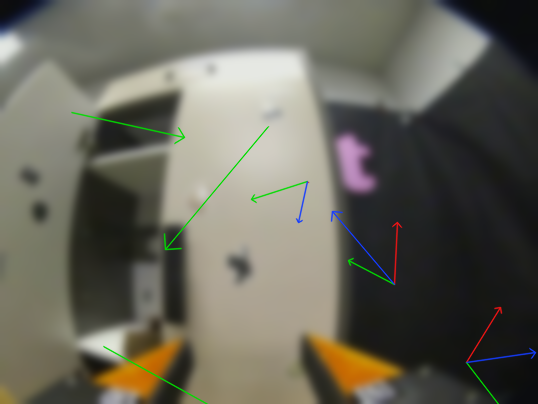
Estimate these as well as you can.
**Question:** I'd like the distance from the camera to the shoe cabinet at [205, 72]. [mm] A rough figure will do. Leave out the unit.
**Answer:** 441

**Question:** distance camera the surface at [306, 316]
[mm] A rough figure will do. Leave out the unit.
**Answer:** 278

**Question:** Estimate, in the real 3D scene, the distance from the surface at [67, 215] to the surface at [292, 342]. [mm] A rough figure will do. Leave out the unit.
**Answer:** 500

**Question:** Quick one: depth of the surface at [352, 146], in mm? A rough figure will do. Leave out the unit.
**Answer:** 869

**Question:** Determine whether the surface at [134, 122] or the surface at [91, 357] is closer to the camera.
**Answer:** surface at [91, 357]

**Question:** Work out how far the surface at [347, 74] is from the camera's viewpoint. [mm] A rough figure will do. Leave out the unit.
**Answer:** 1692

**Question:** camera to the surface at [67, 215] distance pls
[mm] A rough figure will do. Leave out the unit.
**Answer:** 342

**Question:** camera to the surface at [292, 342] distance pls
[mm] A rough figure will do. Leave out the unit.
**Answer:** 264

